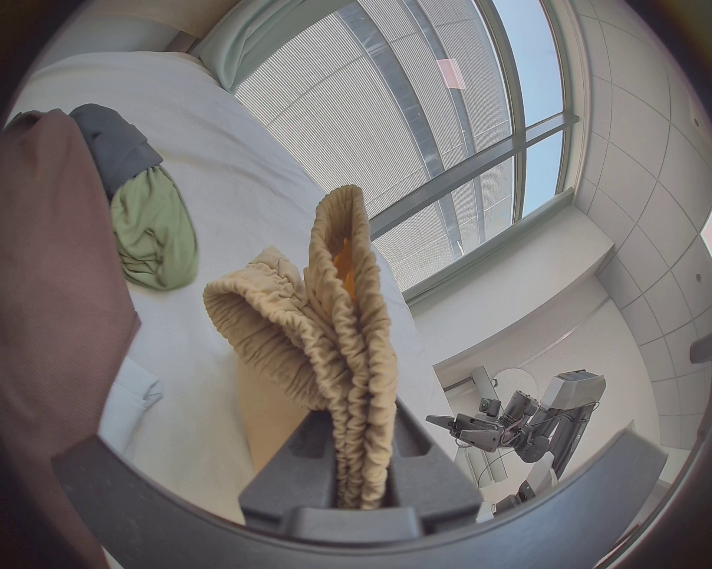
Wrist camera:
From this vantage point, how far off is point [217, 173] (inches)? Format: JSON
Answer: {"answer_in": 11.0}
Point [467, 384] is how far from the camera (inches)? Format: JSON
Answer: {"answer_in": 83.4}
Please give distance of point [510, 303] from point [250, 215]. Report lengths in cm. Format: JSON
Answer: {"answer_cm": 226.5}
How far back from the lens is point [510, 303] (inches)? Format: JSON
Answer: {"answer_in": 65.3}
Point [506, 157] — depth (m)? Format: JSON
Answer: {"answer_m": 1.124}
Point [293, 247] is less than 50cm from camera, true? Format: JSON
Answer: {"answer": true}
